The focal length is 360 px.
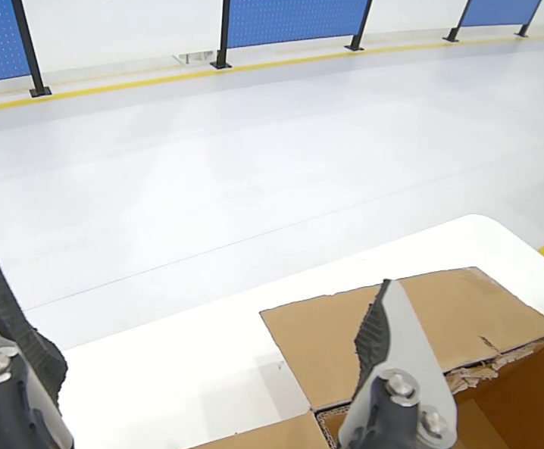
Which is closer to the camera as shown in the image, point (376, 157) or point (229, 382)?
point (229, 382)

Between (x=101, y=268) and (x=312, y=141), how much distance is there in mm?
1502

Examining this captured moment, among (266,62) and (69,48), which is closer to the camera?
(69,48)

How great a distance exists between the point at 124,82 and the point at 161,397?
2702mm

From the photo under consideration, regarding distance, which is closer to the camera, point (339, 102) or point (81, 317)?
point (81, 317)

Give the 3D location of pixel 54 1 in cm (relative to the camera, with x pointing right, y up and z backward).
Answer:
(-130.7, 138.7, -209.7)

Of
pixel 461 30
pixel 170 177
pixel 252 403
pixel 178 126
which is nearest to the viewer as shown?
pixel 252 403

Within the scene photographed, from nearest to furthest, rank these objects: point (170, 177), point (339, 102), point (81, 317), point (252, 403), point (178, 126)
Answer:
point (252, 403), point (81, 317), point (170, 177), point (178, 126), point (339, 102)

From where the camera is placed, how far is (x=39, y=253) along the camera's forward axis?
4.366 ft

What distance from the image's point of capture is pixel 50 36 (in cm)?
218.9

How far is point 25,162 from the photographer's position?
68.93 inches

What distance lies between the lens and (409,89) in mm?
3165

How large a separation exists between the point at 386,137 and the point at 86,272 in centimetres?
199.3

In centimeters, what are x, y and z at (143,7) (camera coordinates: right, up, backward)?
(-85.5, 147.0, -244.8)

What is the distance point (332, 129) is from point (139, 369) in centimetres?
225.3

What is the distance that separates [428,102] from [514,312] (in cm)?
292.1

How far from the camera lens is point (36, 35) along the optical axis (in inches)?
84.11

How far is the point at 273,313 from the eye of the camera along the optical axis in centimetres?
37.4

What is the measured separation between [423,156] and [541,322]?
2119 mm

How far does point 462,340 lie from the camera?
38.1 cm

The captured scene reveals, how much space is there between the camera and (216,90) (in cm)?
268.3

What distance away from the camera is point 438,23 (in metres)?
4.094

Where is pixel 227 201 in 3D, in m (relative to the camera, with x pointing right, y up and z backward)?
(-0.213, 0.110, -1.778)
